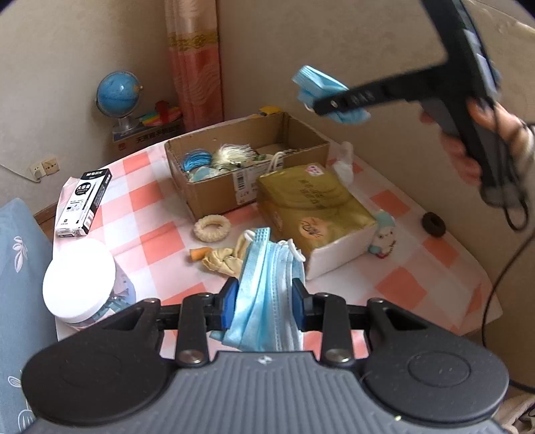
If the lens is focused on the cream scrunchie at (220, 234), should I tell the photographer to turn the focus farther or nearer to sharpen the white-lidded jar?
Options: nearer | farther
nearer
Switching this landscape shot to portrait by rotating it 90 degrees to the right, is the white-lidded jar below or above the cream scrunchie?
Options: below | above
above
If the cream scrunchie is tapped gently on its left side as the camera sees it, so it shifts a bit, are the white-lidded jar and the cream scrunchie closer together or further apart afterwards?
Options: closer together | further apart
further apart
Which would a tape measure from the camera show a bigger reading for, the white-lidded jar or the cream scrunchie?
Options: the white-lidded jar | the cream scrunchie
the cream scrunchie
